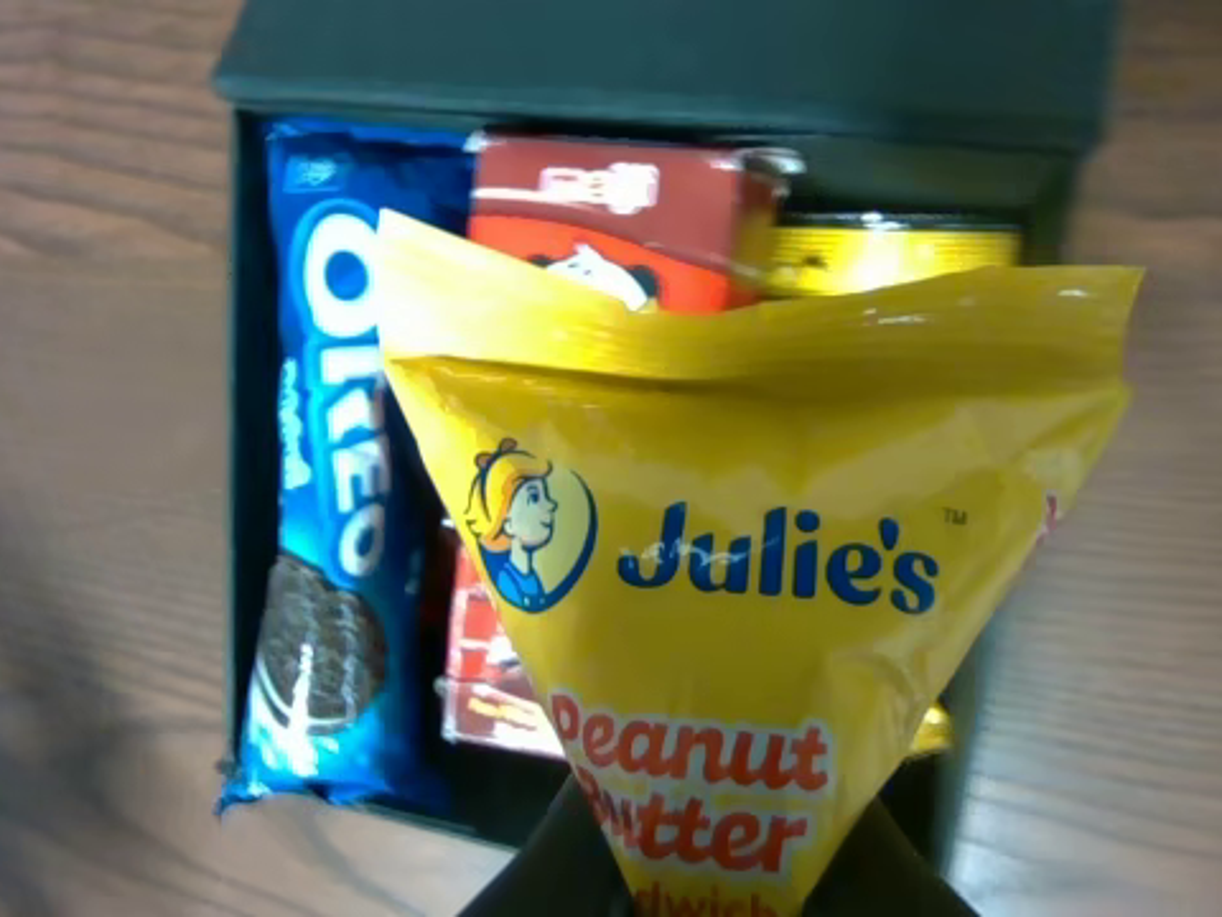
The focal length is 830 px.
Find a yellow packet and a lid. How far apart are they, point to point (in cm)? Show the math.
Yellow packet: pixel (757, 485), depth ≈ 7.7 cm
Lid: pixel (933, 72), depth ≈ 16.1 cm
Difference in the image plane ≈ 8.7 cm
Depth difference = 16.1 - 7.7 = 8.4 cm
Straight-line distance = √(difference in the image plane² + depth difference²) = √(8.7² + 8.4²) = 12.1 cm
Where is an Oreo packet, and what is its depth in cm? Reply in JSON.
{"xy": [339, 686], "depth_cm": 20.5}
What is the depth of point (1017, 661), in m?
0.251
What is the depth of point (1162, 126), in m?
0.221
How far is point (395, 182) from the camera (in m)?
0.198
